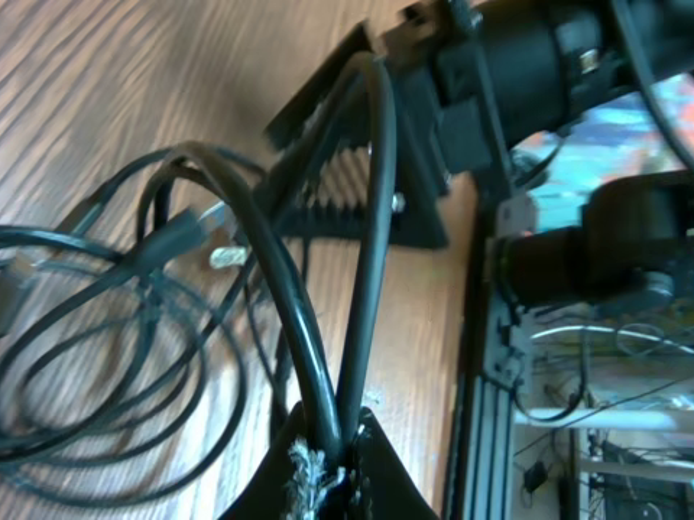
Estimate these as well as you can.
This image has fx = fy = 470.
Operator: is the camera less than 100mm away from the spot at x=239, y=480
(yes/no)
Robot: no
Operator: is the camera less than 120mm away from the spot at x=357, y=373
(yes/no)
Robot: yes
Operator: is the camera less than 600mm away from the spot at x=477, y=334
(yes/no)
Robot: yes
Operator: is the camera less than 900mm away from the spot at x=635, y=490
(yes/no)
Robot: no
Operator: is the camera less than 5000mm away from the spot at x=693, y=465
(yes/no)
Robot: yes
